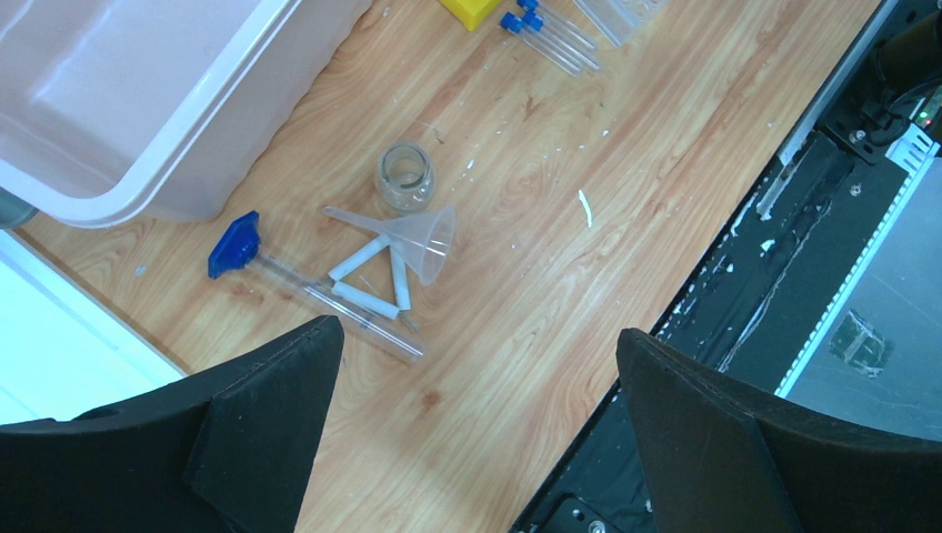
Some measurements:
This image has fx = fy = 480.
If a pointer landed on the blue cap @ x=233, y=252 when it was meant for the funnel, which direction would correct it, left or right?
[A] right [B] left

A

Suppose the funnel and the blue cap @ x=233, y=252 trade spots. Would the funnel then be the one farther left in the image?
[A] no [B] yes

B

